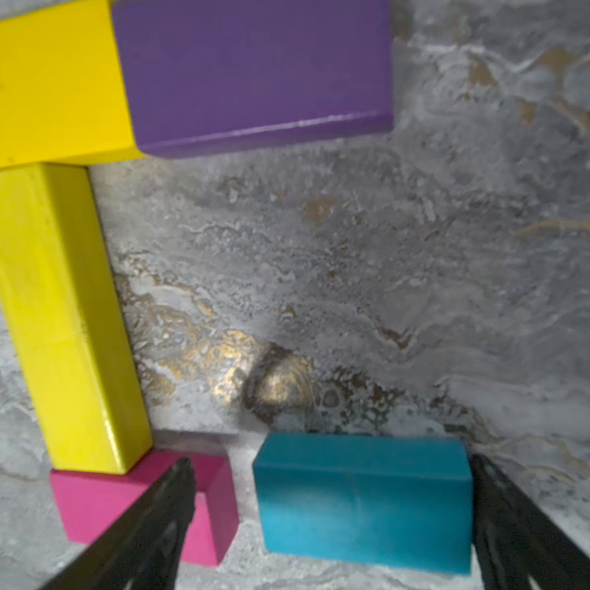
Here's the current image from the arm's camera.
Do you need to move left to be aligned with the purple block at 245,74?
Yes
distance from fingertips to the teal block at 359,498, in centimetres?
1.0 cm
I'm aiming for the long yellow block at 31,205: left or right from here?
Left
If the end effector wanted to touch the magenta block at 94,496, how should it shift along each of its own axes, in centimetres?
Left: 8.1 cm, then down: 2.0 cm, then forward: 0.7 cm
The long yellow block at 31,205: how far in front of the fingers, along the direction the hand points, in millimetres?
27 mm
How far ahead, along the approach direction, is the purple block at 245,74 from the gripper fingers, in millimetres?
19 mm
